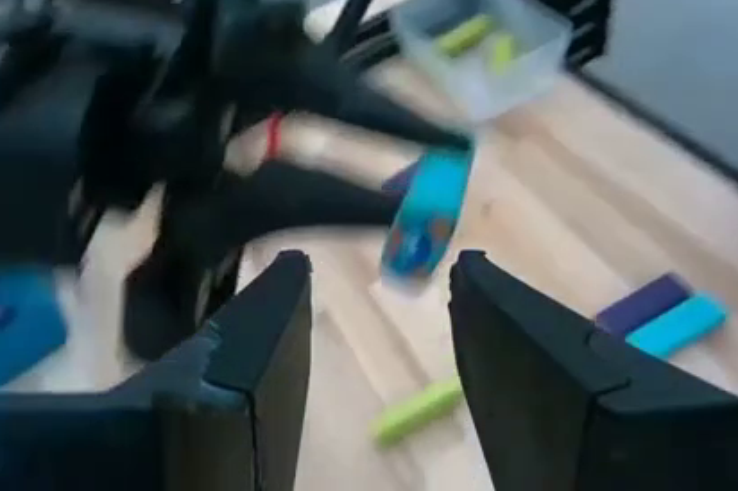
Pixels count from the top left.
Question: How far to the side of the end effector does the purple block located at (665, 292) lie in meters? Return JSON. Count right as positive.
Answer: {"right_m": 0.247}

Question: Tell me the up/down offset of the purple block located at (665, 292) relative to the end effector's line of sight in the wrist image. Give it in meters. Return JSON. Use signs: + is up.
Answer: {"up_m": -0.181}

